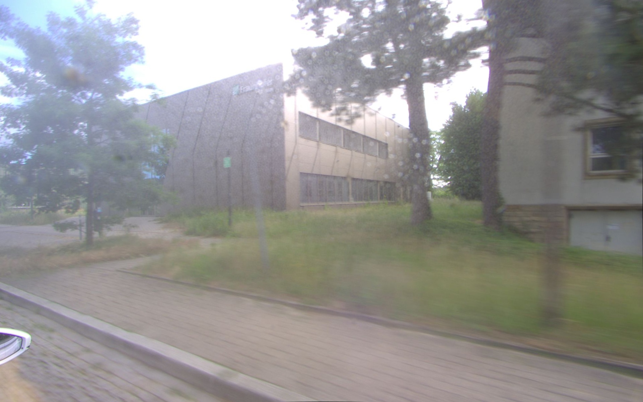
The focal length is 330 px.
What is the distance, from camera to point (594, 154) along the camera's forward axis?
42.9ft

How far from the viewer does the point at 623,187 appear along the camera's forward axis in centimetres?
1251

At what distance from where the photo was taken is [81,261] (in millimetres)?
7818

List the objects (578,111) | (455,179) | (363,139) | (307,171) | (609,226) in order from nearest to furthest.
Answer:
(578,111), (609,226), (307,171), (363,139), (455,179)

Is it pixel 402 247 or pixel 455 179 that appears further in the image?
pixel 455 179

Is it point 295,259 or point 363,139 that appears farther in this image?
point 363,139

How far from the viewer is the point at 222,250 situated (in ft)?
21.5

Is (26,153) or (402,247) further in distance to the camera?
(26,153)

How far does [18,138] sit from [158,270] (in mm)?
5991

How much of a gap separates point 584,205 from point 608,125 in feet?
10.2

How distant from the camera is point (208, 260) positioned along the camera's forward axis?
5.83 metres

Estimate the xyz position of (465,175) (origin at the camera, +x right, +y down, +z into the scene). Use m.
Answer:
(19.65, -4.15, 45.18)

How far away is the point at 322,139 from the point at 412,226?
1516 cm

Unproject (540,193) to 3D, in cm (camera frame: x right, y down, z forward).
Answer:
(928, -54, 1394)

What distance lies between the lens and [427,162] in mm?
11508

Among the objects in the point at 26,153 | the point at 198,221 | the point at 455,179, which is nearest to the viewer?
the point at 26,153

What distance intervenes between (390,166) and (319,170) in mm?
14657

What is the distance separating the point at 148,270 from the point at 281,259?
283 centimetres

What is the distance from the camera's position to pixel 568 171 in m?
13.4

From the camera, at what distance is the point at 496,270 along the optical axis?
551 centimetres

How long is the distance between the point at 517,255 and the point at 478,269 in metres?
1.56

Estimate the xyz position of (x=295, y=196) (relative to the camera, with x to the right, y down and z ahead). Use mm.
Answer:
(-1776, -709, 22112)

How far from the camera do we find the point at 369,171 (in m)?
32.2
